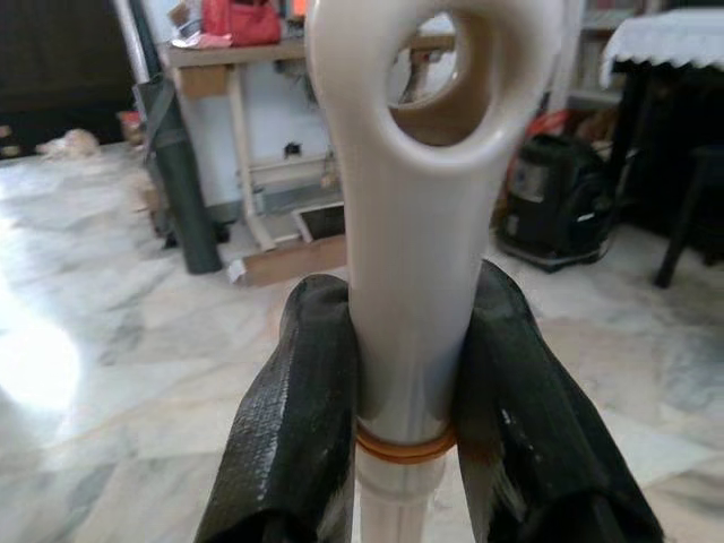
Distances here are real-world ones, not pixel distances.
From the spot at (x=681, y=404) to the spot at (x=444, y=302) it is 1211 mm.
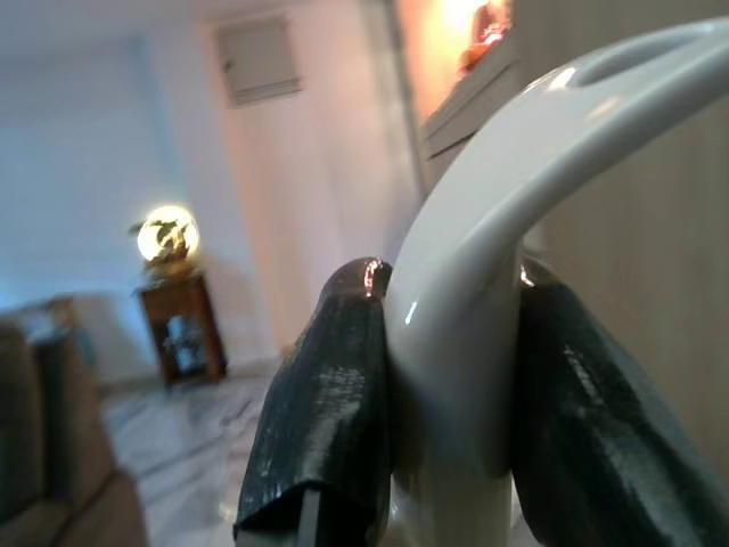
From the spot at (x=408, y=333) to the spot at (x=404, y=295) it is 5 mm.
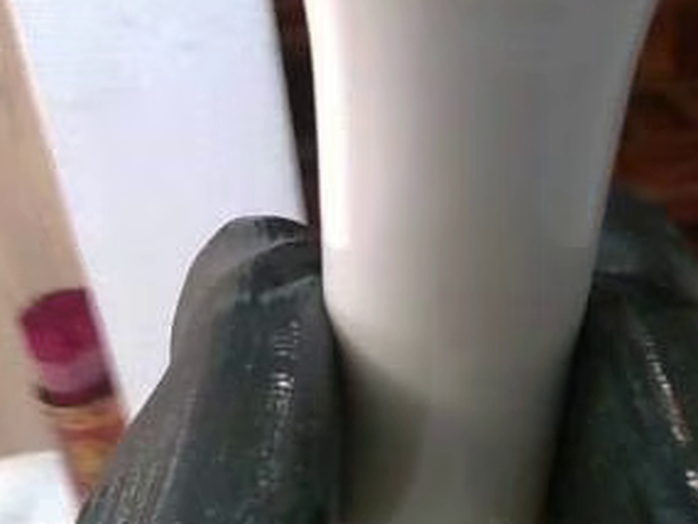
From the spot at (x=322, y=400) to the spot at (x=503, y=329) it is 14 mm.
